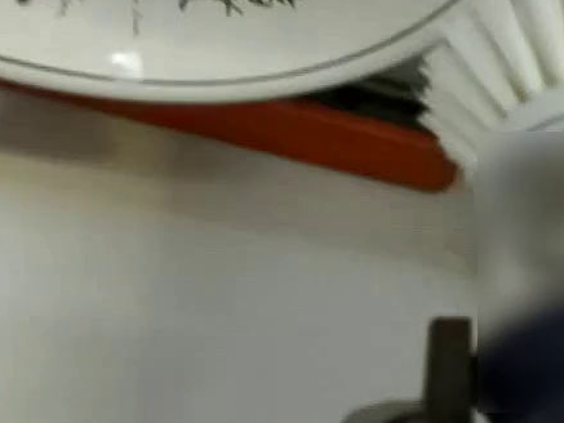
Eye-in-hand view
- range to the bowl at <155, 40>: 40.9 cm
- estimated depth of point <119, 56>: 40.9 cm
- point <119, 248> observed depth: 50.6 cm
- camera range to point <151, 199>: 51.9 cm
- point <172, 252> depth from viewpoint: 51.2 cm
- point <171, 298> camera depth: 50.4 cm
